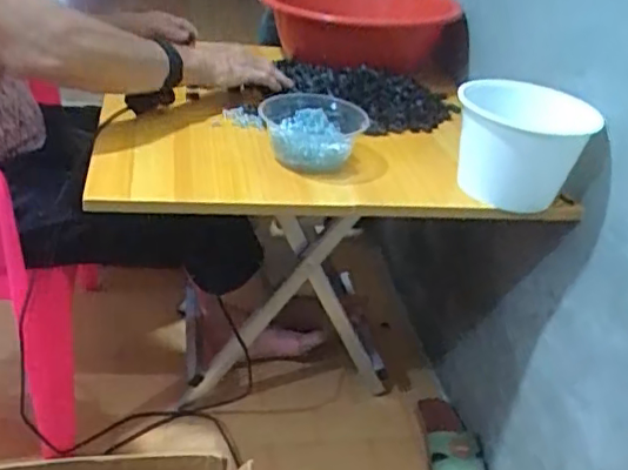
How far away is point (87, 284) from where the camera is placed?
53.89 inches

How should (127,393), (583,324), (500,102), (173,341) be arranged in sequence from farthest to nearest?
(173,341) → (127,393) → (583,324) → (500,102)

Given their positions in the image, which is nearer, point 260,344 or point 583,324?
point 583,324

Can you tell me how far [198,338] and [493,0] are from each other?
837 millimetres

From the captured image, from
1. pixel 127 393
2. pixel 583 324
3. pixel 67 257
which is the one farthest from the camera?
pixel 127 393

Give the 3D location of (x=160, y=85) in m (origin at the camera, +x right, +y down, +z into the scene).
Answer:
(-0.187, -0.183, 0.824)

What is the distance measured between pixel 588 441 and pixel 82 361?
97.5 cm

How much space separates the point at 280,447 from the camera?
1.165 meters

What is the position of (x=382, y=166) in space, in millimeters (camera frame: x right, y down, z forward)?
(85, -85, 830)

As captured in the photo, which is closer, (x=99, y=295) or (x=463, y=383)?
(x=463, y=383)

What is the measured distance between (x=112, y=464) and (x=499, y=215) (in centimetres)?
53.0

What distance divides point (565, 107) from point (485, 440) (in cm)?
58.5

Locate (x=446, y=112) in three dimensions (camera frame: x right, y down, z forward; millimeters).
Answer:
(208, -193, 1062)

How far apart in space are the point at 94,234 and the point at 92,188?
69 mm

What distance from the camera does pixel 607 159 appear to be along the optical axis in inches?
31.10

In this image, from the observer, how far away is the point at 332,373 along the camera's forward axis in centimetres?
127.3

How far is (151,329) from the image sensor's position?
134.3 cm

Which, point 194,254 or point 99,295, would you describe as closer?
point 194,254

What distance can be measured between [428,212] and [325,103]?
19.9cm

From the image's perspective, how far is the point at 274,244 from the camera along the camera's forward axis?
4.616 ft

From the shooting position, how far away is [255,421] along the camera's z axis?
115.9 cm

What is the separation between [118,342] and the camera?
1.372 m

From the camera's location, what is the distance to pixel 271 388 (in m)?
1.200
